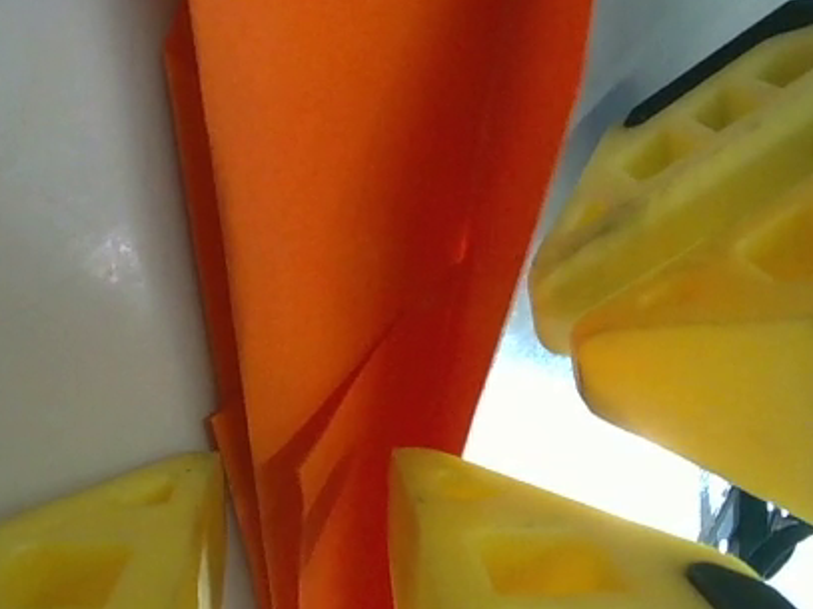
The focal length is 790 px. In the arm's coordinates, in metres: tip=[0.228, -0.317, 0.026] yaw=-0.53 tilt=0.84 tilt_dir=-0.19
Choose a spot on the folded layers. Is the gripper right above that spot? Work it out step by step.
Folded layers: at (374, 118)
Spot straight below the gripper: (271, 469)
Gap right in the image ≈ 0.020 m
Gap up in the image ≈ 0.043 m
Image right, in the arm's axes = (cos(yaw), sin(yaw)) = (cos(-0.53), sin(-0.53)) = (0.863, -0.506)
Image up, in the arm's axes = (-sin(yaw), cos(yaw)) = (0.506, 0.863)
Move = gap right × image right + gap up × image up = 0.020 × (0.863, -0.506) + 0.043 × (0.506, 0.863) = (0.039, 0.027) m
New position = tip + move = (0.228, -0.317) + (0.039, 0.027) = (0.267, -0.290) m
Length of the move = √(0.039² + 0.027²) = 0.047 m
Lined up (within 0.02 m)? 0.047 ≥ 0.02, so no
